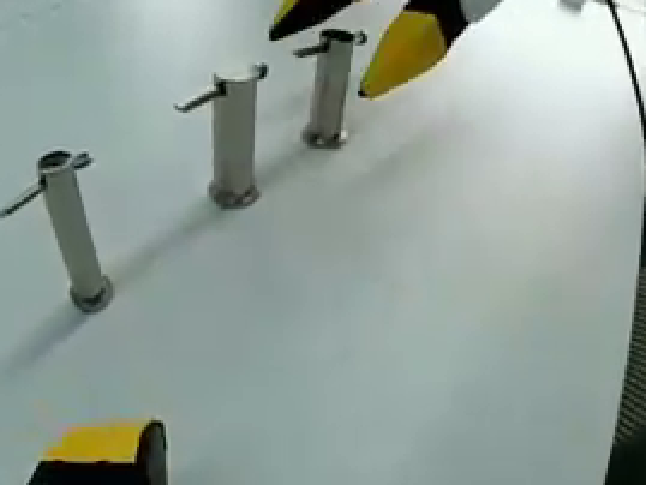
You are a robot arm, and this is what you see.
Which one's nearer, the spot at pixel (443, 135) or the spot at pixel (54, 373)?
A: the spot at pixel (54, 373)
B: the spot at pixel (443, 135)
A
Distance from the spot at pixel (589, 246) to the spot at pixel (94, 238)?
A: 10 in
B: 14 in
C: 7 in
A
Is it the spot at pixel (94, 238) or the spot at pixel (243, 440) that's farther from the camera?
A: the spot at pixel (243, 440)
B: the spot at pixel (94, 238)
B
